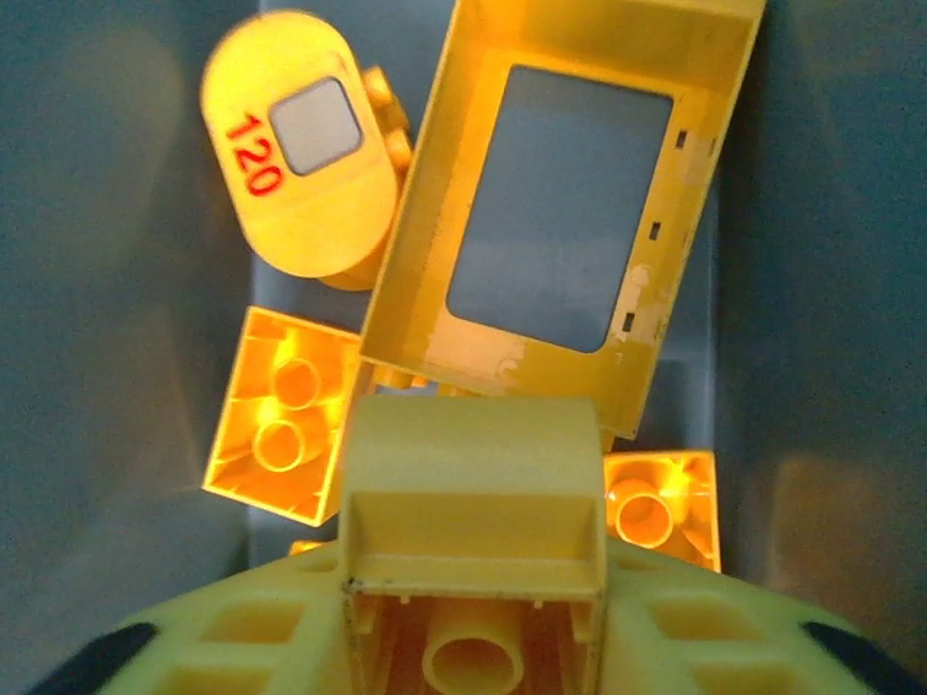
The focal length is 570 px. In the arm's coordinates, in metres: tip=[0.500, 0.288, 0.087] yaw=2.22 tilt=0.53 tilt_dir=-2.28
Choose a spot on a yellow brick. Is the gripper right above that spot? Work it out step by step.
Yellow brick: pixel (471, 491)
Going straight down, the gripper lands at: (474, 563)
Gap right in the picture ≈ 0.003 m
Gap up in the picture ≈ 0.016 m
Picture right, in the arm's axes = (cos(yaw), sin(yaw)) = (cos(2.22), sin(2.22)) = (-0.605, 0.797)
Picture up, in the arm's axes = (-sin(yaw), cos(yaw)) = (-0.797, -0.605)
Move = gap right · picture right + gap up · picture up = 0.003 · (-0.605, 0.797) + 0.016 · (-0.797, -0.605) = (-0.015, -0.007) m
Goal = tip + move = (0.500, 0.288) + (-0.015, -0.007) = (0.485, 0.281) m
Length of the move = √((-0.015)² + (-0.007)²) = 0.017 m
Lined up (within 0.02 m)? 0.017 < 0.02, so yes
